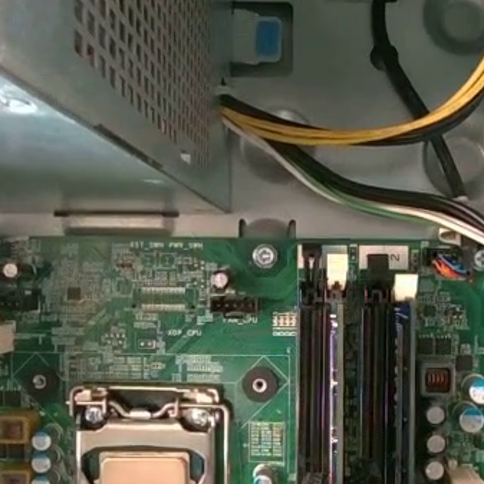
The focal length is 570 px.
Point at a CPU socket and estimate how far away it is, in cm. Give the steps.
Position in the image: (152, 481)
Endpoints: (76, 483), (229, 476)
Span in pixels = sqrt((229 - 76)^2 + (483 - 476)^2) = 153 px
Actual span: about 5.1 cm
Distance = focal length * actual span / span in pixels = 570 * 5.1 / 153 = 19.0 cm
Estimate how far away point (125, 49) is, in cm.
8.8
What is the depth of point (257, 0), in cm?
20.1
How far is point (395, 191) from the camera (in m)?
0.19
